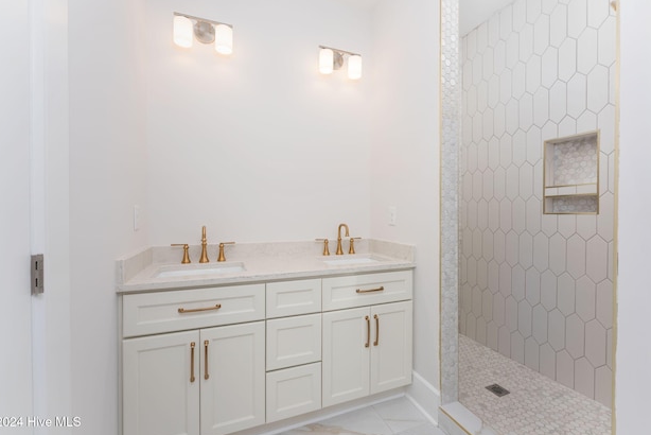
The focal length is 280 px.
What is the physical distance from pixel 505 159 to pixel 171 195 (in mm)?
2436

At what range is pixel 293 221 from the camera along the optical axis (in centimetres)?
203

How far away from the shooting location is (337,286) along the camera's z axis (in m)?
1.56

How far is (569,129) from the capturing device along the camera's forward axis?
179 centimetres

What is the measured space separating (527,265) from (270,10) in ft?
8.51

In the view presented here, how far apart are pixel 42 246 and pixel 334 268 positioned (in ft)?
3.83

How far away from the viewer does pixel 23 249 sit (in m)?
0.65

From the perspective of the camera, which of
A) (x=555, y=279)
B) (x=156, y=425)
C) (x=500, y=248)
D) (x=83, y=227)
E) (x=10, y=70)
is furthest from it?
(x=500, y=248)

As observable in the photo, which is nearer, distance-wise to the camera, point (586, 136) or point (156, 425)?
point (156, 425)

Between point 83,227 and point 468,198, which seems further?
point 468,198

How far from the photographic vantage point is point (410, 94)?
5.83ft

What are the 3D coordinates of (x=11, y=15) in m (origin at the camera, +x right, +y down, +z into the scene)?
(-0.70, -0.45, 0.61)

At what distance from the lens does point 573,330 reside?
178cm

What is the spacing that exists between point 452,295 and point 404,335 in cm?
40

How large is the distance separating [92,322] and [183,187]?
3.21ft

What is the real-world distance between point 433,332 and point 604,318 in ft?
3.26

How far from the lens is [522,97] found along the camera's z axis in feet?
6.76

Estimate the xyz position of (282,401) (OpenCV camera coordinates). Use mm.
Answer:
(-223, 950, 1440)

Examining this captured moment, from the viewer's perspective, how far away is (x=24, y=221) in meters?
0.65

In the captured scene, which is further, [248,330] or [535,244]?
[535,244]

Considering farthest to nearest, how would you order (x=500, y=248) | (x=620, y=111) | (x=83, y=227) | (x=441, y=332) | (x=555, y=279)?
(x=500, y=248), (x=555, y=279), (x=441, y=332), (x=83, y=227), (x=620, y=111)

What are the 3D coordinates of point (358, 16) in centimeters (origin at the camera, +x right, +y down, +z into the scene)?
(26, -158, 218)

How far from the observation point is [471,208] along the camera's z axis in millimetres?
2515
